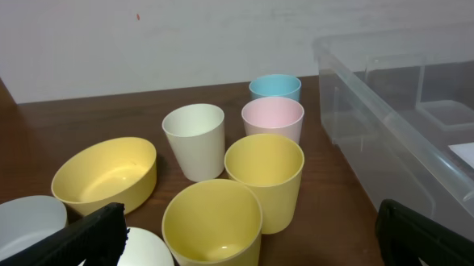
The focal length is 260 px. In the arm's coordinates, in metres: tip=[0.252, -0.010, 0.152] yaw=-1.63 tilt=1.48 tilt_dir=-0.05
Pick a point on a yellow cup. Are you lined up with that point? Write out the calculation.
Yellow cup: pixel (264, 159)
Spot straight below the gripper: below the image
Offset right in the image: about 0.013 m
Offset up in the image: about 0.166 m
Image right, in the arm's axes = (cos(yaw), sin(yaw)) = (cos(-1.63), sin(-1.63)) = (-0.059, -0.998)
Image up, in the arm's axes = (-sin(yaw), cos(yaw)) = (0.998, -0.059)
Move = offset right * image right + offset up * image up = 0.013 * (-0.059, -0.998) + 0.166 * (0.998, -0.059) = (0.165, -0.023) m
Goal = tip + move = (0.252, -0.010) + (0.165, -0.023) = (0.417, -0.033) m
Length of the move = sqrt(0.165^2 + (-0.023)^2) = 0.167 m
Lined up (within 0.02 m)? 0.167 >= 0.02, so no
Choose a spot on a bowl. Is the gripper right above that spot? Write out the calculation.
Bowl: pixel (106, 175)
Spot straight below the gripper: below the image
Offset right in the image: about -0.208 m
Offset up in the image: about 0.211 m
Image right, in the arm's axes = (cos(yaw), sin(yaw)) = (cos(-1.63), sin(-1.63)) = (-0.059, -0.998)
Image up, in the arm's axes = (-sin(yaw), cos(yaw)) = (0.998, -0.059)
Move = offset right * image right + offset up * image up = -0.208 * (-0.059, -0.998) + 0.211 * (0.998, -0.059) = (0.223, 0.195) m
Goal = tip + move = (0.252, -0.010) + (0.223, 0.195) = (0.475, 0.185) m
Length of the move = sqrt(0.223^2 + 0.195^2) = 0.296 m
Lined up (within 0.02 m)? 0.296 >= 0.02, so no
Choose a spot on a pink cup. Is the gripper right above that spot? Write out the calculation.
Pink cup: pixel (273, 114)
Spot straight below the gripper: below the image
Offset right in the image: about 0.029 m
Offset up in the image: about 0.246 m
Image right, in the arm's axes = (cos(yaw), sin(yaw)) = (cos(-1.63), sin(-1.63)) = (-0.059, -0.998)
Image up, in the arm's axes = (-sin(yaw), cos(yaw)) = (0.998, -0.059)
Move = offset right * image right + offset up * image up = 0.029 * (-0.059, -0.998) + 0.246 * (0.998, -0.059) = (0.244, -0.043) m
Goal = tip + move = (0.252, -0.010) + (0.244, -0.043) = (0.496, -0.053) m
Length of the move = sqrt(0.244^2 + (-0.043)^2) = 0.248 m
Lined up (within 0.02 m)? 0.248 >= 0.02, so no
